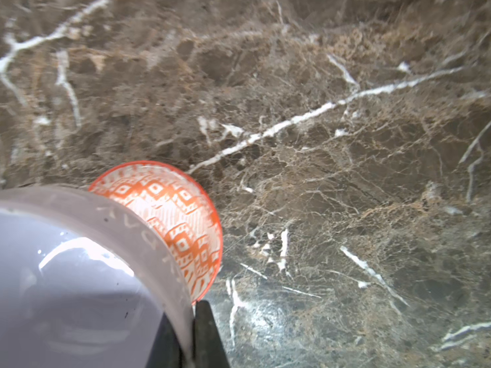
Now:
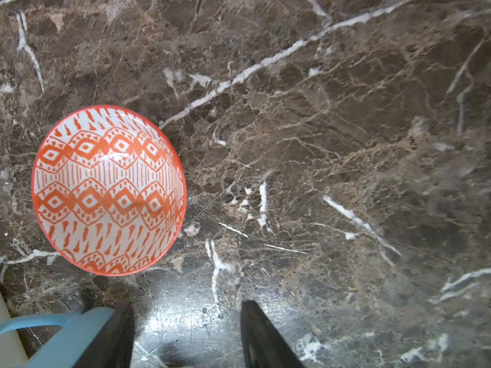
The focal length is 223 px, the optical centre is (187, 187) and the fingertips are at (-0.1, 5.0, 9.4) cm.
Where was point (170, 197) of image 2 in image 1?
[199, 241]
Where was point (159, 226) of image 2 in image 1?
[188, 267]
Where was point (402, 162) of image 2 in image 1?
[414, 221]
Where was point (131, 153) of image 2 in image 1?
[163, 195]
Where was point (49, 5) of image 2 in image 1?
[91, 46]
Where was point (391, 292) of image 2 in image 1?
[397, 338]
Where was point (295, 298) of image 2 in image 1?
[307, 337]
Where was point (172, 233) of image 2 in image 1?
[206, 282]
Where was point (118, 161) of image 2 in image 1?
[149, 201]
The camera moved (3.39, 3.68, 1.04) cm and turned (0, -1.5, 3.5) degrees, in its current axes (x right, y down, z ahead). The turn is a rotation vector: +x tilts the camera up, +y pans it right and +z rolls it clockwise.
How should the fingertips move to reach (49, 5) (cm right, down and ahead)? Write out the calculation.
In image 1: (91, 46)
Lens distortion: small
Without the rotation = (91, 46) rotated by (0, 1.5, -3.5) degrees = (90, 53)
Parallax in y = 53 − 5 = 48 px
Pixels from centre = 53 − 187 = -134 px
Depth = (focal length × move down − pixels from centre × move ahead) / parallax = (223 × 3.68 − (-134) × 1.04) / 48 = (820.64 − (-139.36)) / 48 = 960 / 48 = 20.0 cm
Right of the camera ≈ -12.5 cm
Down from the camera ≈ -15.3 cm
From the fingertips = (right, down, depth) − fingertips = (-12.5, -15.3, 20.0) − (-0.1, 5.0, 9.4) = (-12.4, -20.3, 10.6) cm
Between the fingers? no
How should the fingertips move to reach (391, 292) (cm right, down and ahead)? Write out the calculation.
In image 1: (397, 338)
Lens distortion: small, but non-square pixels can throw off triangulation
Depth by eye ≈ 20.4 cm
Right of the camera ≈ 18.7 cm
Down from the camera ≈ 9.0 cm
From the fingertips = (right, down, depth) − fingertips = (18.7, 9.0, 20.4) − (-0.1, 5.0, 9.4) = (18.8, 4.0, 11.0) cm
Between the fingers? no
